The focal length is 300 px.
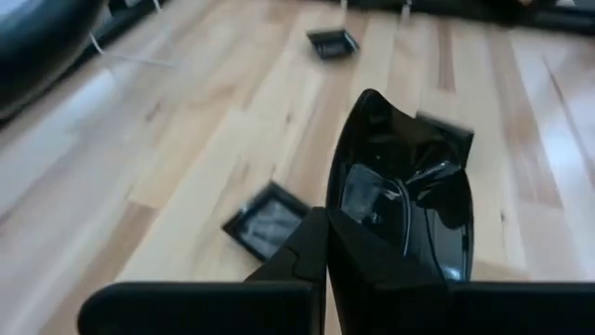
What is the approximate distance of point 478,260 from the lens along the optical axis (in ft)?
0.800

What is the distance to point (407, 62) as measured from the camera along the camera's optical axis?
16.75 inches

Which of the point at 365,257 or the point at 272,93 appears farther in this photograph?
the point at 272,93

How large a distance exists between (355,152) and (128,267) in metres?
0.210

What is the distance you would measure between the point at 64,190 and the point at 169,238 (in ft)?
0.403

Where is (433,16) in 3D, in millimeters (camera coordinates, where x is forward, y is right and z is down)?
(514, 232, -266)

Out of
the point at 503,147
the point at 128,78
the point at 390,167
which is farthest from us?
the point at 128,78

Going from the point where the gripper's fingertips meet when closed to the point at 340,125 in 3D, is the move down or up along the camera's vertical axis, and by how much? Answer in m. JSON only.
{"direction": "up", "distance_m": 0.070}

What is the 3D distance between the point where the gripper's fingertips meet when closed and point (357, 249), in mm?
37

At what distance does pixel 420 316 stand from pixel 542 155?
368 millimetres

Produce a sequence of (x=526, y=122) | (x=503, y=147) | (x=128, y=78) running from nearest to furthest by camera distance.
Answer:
(x=503, y=147)
(x=526, y=122)
(x=128, y=78)

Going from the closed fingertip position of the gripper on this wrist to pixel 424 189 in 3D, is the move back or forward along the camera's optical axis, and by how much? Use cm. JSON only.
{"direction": "forward", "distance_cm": 3.6}

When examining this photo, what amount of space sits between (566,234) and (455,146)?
120 mm

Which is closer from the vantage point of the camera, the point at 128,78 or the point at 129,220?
the point at 129,220

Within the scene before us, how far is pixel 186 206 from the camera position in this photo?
27.3cm

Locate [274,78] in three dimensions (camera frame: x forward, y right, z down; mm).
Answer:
(398, -33, -121)

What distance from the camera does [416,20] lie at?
50.5 cm

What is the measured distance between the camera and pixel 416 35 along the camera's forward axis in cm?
47.4

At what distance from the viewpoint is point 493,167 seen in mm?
306

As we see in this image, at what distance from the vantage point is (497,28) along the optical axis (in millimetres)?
491

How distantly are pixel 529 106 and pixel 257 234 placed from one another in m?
0.364

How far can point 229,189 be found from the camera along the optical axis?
285mm

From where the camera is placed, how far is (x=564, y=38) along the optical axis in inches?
18.68

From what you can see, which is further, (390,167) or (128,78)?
(128,78)

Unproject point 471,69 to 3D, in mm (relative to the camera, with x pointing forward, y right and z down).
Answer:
(417, 241, -141)

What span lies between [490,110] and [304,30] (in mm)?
295

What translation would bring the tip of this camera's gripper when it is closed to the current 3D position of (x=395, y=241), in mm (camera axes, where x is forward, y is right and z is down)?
(26, 33, 13)
